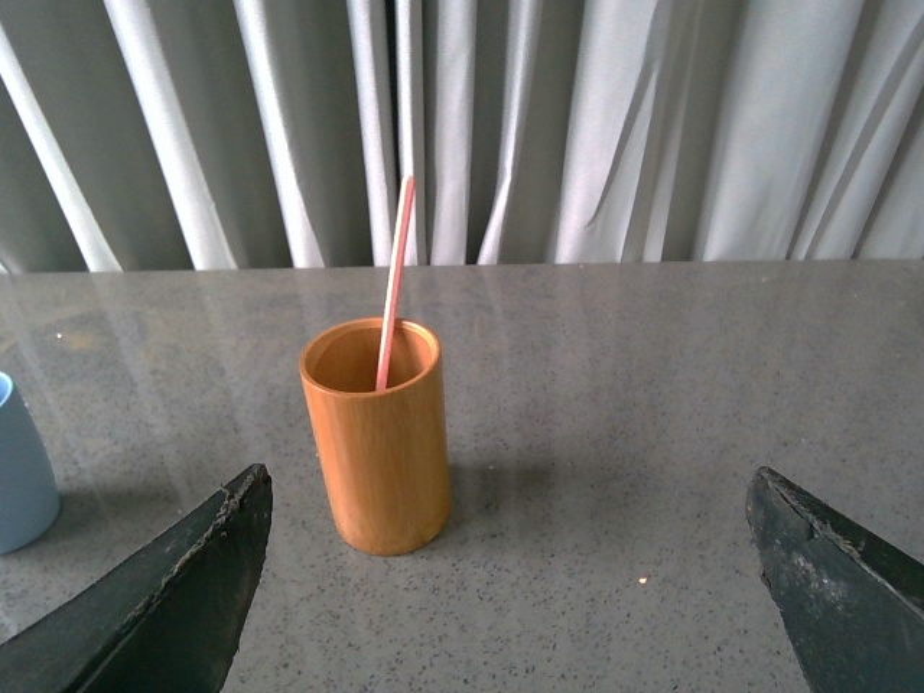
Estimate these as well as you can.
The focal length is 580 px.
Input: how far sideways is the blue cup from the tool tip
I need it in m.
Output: left by 0.288 m
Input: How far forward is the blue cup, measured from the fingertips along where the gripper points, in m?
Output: approx. 0.194 m
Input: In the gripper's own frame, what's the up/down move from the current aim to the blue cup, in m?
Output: down by 0.199 m
